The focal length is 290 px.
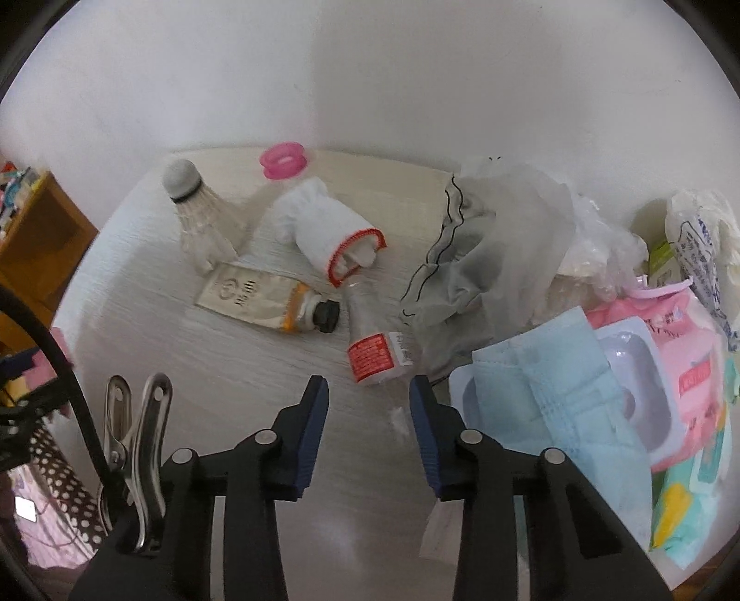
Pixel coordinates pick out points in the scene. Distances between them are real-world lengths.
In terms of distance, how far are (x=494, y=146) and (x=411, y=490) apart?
0.24 m

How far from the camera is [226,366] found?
5.89 inches

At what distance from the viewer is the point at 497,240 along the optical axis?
0.414 ft

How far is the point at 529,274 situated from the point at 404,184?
117 millimetres

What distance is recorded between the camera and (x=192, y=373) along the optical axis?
5.86 inches

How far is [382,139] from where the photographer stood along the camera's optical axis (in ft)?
0.69

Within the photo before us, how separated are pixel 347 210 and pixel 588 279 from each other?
0.16 m

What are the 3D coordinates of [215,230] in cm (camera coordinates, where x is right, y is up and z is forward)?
(-10.2, 5.4, 16.9)

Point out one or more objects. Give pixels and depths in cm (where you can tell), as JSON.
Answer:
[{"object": "small clear bottle", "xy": [370, 333]}, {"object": "crumpled grey cloth", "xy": [481, 249], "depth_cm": 13.1}, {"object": "pale blue face mask", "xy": [546, 393], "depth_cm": 9.0}]

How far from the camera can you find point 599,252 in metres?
0.14

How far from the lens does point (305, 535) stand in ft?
0.38

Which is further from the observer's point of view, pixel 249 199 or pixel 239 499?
pixel 249 199

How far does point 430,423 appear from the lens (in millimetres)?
80

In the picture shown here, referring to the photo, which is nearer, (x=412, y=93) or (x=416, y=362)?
(x=416, y=362)

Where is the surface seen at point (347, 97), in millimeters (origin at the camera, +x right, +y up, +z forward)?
(-15, 173, 185)

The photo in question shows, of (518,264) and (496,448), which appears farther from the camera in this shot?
(518,264)

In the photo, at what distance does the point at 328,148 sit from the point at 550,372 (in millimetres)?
244

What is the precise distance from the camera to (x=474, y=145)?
0.627 ft
